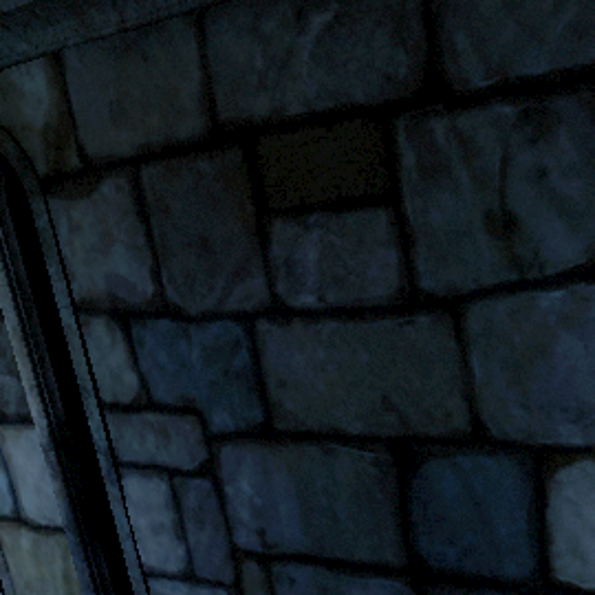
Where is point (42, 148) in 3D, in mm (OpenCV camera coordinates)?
(-824, -491, 2597)

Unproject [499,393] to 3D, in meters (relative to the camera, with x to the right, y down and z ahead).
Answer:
(0.55, 0.26, 1.83)

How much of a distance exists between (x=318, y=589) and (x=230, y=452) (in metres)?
0.55

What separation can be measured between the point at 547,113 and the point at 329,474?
128cm

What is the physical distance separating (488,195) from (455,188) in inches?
3.6

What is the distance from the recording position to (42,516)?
10.3ft

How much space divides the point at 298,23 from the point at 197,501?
1650 mm

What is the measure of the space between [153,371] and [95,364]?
28cm

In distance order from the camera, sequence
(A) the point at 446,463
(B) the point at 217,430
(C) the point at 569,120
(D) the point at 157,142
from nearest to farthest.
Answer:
(C) the point at 569,120 < (A) the point at 446,463 < (D) the point at 157,142 < (B) the point at 217,430

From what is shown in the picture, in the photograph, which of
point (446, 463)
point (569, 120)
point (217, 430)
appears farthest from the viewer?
point (217, 430)

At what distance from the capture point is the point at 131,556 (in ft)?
9.38

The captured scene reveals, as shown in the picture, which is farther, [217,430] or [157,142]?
[217,430]

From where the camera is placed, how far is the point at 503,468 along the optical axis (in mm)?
1874

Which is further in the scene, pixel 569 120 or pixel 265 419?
pixel 265 419

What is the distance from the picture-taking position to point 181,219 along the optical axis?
2.33m

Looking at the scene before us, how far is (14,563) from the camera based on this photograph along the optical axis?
336 centimetres

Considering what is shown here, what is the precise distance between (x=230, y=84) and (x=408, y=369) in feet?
3.14

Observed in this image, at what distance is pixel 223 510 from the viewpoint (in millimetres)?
2539

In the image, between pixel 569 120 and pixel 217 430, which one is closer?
pixel 569 120

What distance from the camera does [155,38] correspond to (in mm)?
2217

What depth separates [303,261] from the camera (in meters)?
2.10

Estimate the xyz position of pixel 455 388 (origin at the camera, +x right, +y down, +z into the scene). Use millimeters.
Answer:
(448, 259, 1912)

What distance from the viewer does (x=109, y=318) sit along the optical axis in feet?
8.61
